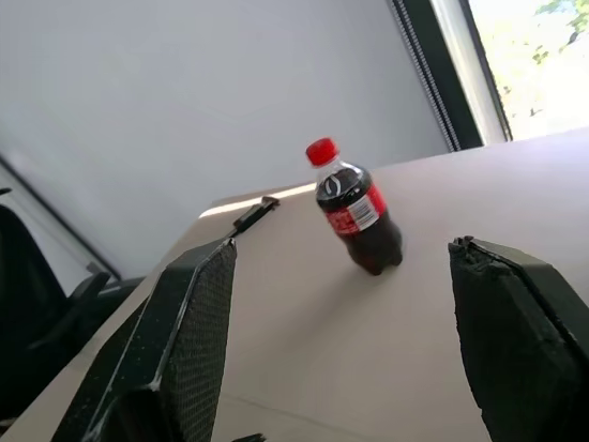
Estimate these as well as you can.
1. Length of the straight line joining the point at [489, 87] and the point at [353, 269]? In cm, please. Answer in a sentence.
The segment joining the point at [489, 87] and the point at [353, 269] has a length of 57.6 centimetres.
2. So how much further back is the point at [489, 87] than the point at [151, 319], then? In cm, please. Answer in a sentence.
The point at [489, 87] is farther from the camera than the point at [151, 319] by 76.4 centimetres.
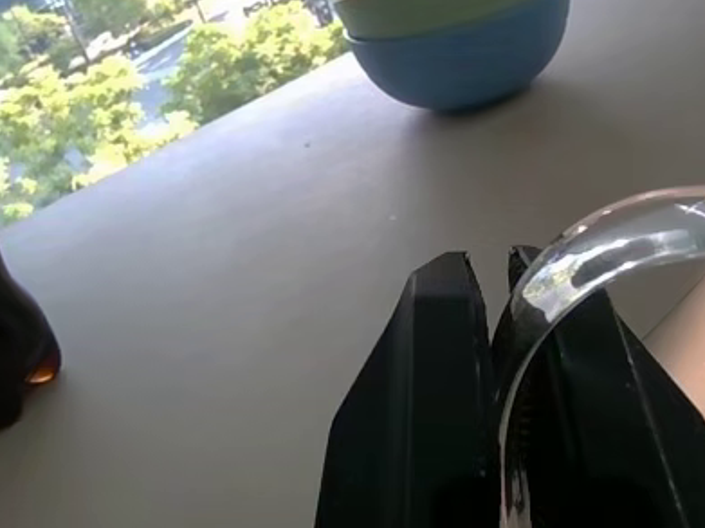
3. Length of the straight line joining the point at [305, 300] and the point at [516, 325]? In cm, please. Answer in a sentence.
The segment joining the point at [305, 300] and the point at [516, 325] has a length of 20.3 centimetres.
4. So how much further back is the point at [305, 300] than the point at [693, 363], then? In cm, please. Answer in a sentence.
The point at [305, 300] is farther from the camera than the point at [693, 363] by 9.7 centimetres.
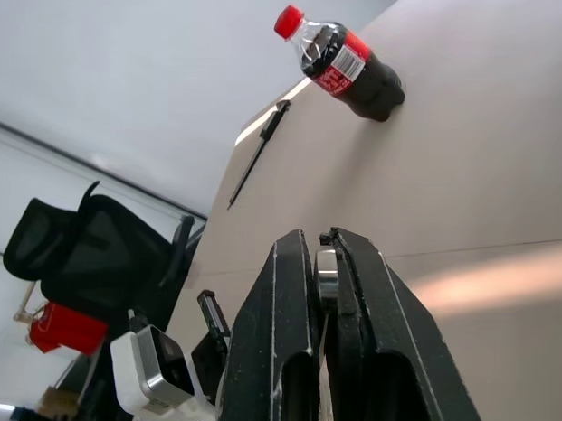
5. Length of the straight line joining the point at [271, 150] and the point at [382, 98]? In cm, please. Answer in a sentence.
The segment joining the point at [271, 150] and the point at [382, 98] has a length of 30.8 centimetres.
6. So how much further back is the point at [436, 225] than the point at [365, 289], then? In cm, please. Answer in a sentence.
The point at [436, 225] is farther from the camera than the point at [365, 289] by 21.1 centimetres.
